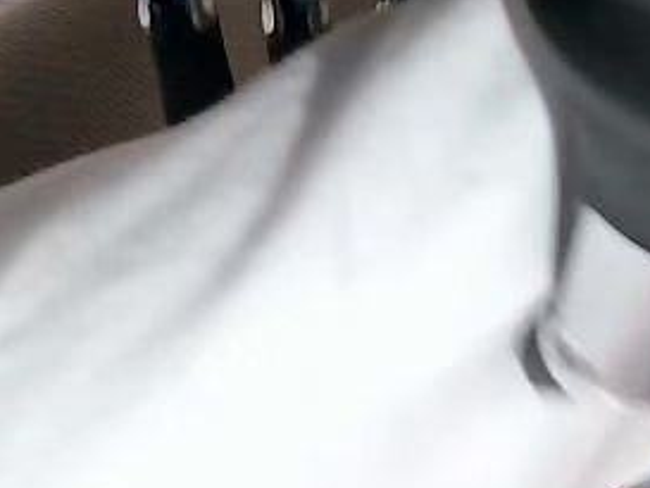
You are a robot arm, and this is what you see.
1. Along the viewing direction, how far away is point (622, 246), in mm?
89
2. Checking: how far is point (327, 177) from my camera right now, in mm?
88
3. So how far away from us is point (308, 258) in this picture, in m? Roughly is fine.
0.09
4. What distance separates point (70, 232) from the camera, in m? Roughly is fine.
0.09
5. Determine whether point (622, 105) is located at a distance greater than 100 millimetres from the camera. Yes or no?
No.
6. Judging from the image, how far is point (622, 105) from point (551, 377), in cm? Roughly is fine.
5
